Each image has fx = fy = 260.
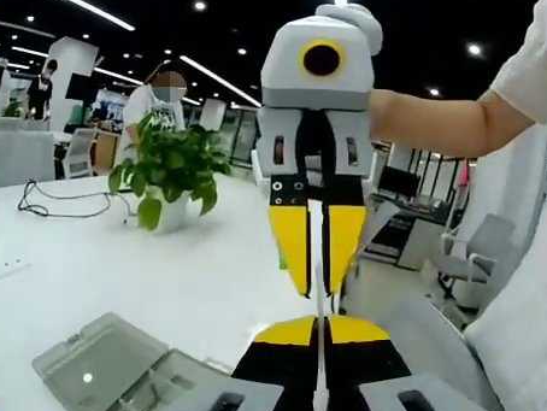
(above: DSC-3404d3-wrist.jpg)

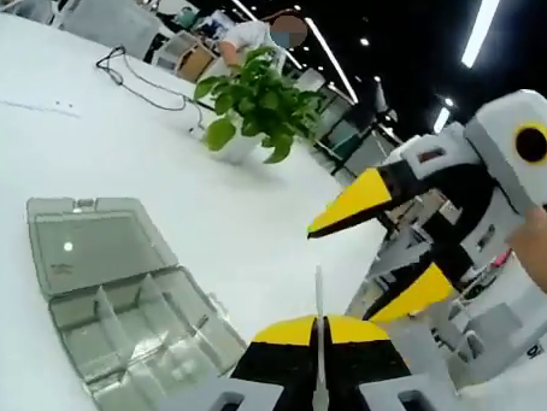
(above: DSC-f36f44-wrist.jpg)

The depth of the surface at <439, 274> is 11 cm.
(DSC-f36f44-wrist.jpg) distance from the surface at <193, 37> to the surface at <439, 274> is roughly 311 cm
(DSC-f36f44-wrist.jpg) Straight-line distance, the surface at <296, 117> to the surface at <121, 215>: 50 cm.
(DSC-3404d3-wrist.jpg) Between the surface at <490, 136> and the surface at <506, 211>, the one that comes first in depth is the surface at <490, 136>.
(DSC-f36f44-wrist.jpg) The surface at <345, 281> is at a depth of 60 cm.
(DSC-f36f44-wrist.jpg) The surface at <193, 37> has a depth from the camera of 233 cm.
